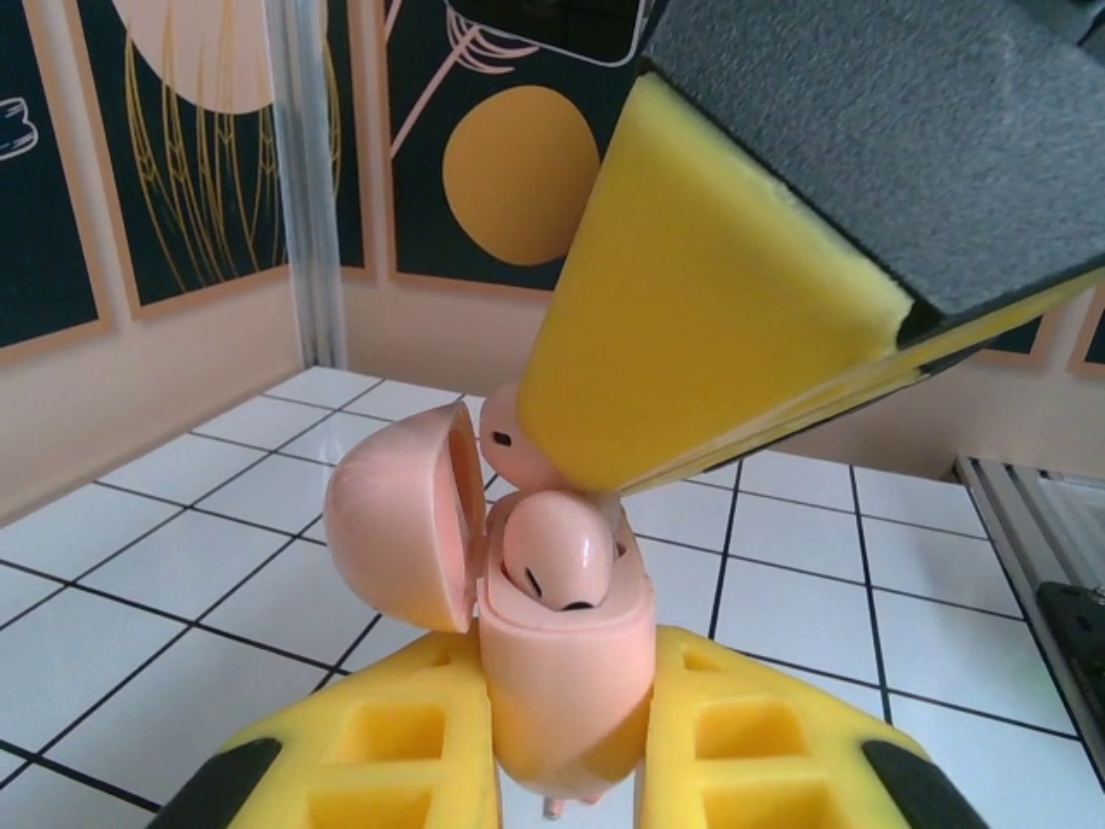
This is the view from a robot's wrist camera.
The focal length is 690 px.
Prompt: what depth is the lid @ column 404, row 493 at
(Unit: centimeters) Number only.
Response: 7.7

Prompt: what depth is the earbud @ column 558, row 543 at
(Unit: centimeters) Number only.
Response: 7.6

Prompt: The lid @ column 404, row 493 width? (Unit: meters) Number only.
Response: 0.020

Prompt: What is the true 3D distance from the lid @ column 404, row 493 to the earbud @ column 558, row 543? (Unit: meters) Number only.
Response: 0.018

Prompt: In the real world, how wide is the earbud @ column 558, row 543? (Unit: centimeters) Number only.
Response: 1.3

